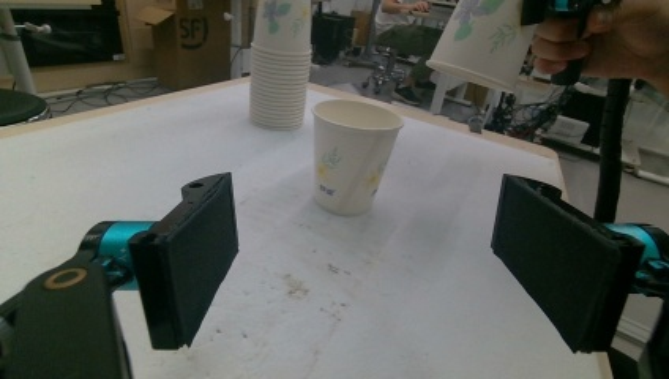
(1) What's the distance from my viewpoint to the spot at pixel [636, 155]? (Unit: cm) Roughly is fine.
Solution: Maybe 261 centimeters.
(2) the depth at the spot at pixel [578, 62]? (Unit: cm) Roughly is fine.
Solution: It's roughly 30 centimeters from the lens.
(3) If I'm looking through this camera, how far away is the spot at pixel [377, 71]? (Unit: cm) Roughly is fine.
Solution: Estimated at 336 centimeters.
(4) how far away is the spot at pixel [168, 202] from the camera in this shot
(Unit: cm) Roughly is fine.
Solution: Estimated at 27 centimeters.
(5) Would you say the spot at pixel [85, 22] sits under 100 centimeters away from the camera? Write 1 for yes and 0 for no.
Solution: 0
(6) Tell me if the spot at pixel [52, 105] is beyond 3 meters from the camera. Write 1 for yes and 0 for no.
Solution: 0
